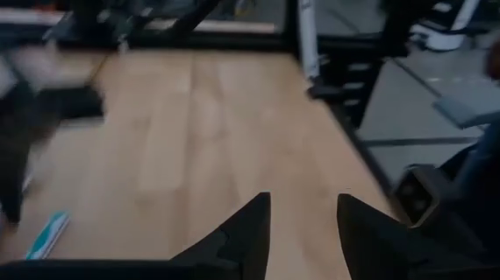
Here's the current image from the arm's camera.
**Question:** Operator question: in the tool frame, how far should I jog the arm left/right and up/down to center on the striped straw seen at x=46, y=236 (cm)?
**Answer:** 18.9 to the left / 7.1 down

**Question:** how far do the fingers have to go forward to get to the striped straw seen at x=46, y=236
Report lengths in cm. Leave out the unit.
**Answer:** 8.3

